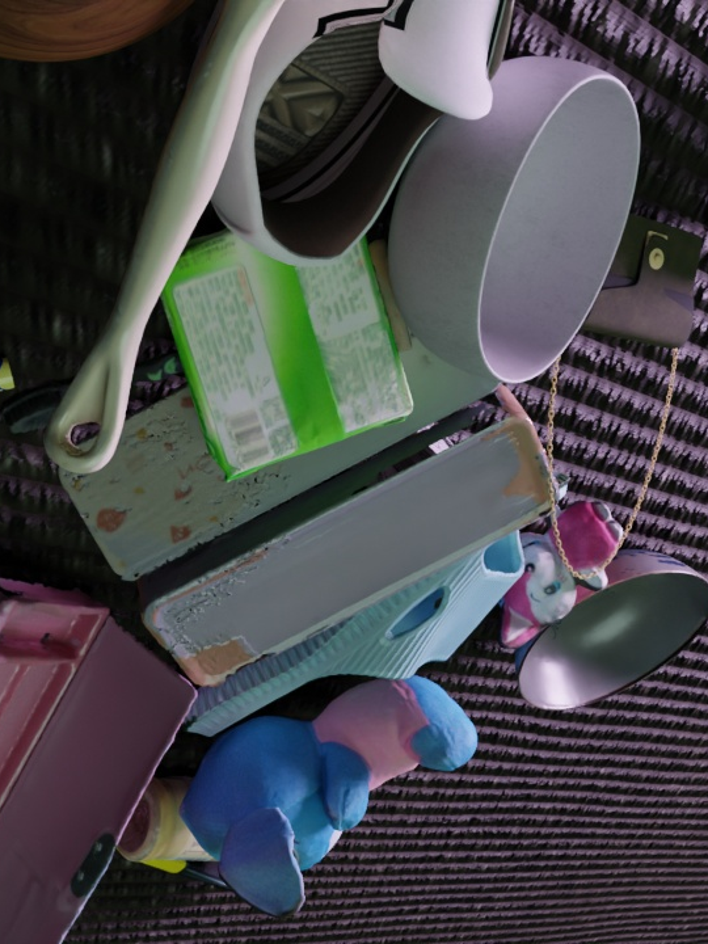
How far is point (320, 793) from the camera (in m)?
0.69
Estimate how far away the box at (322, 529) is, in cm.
59.3
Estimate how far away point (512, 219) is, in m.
0.48
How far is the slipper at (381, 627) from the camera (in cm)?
70.5
